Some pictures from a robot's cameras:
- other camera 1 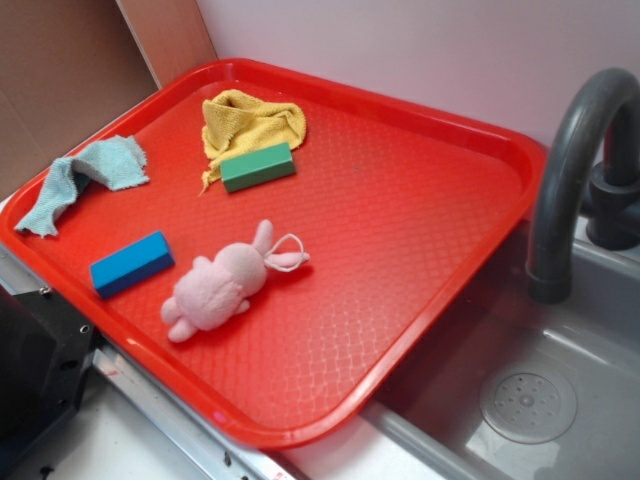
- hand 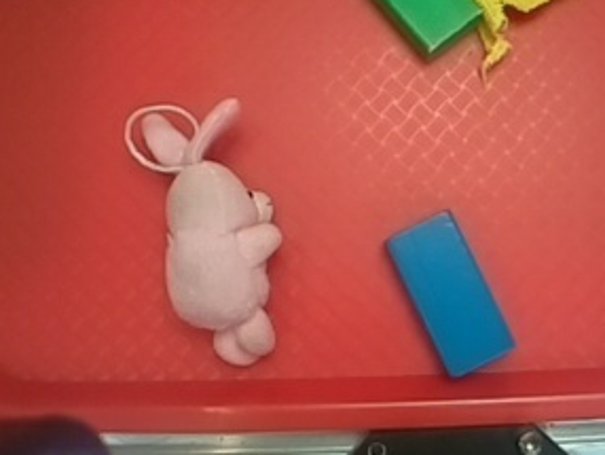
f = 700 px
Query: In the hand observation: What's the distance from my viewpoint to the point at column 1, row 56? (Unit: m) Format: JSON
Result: {"answer_m": 0.312}
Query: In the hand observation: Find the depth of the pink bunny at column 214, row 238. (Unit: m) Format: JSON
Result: {"answer_m": 0.265}
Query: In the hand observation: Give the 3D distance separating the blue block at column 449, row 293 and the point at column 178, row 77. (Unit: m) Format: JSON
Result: {"answer_m": 0.145}
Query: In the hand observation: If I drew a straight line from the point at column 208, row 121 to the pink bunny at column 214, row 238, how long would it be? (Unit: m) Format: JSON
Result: {"answer_m": 0.044}
